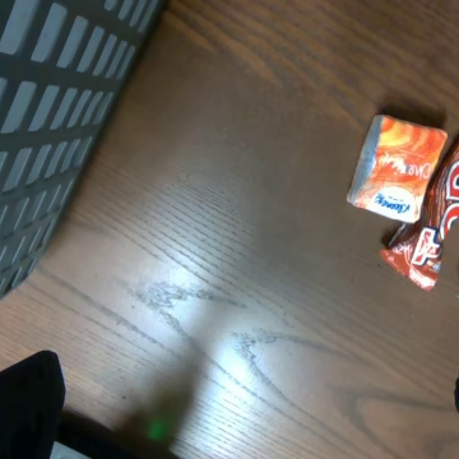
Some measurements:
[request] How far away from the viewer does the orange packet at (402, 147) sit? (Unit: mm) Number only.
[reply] 309
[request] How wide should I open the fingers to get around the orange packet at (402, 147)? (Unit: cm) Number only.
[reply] 5.4
